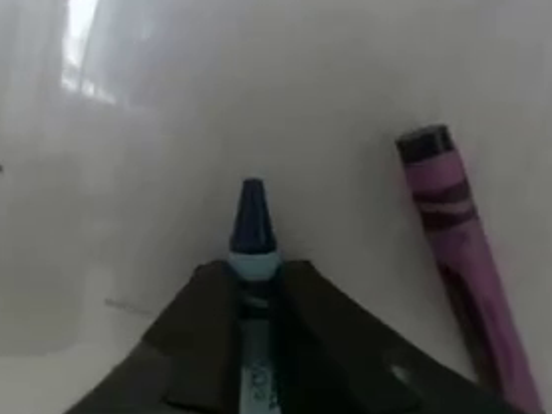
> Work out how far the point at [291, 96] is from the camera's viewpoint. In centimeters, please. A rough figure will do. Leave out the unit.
10
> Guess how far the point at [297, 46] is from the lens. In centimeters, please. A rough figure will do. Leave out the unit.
10
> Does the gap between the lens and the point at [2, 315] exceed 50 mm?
yes
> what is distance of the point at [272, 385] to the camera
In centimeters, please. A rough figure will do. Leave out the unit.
10
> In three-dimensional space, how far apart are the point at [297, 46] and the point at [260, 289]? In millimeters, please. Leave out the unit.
38
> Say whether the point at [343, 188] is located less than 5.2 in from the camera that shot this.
yes
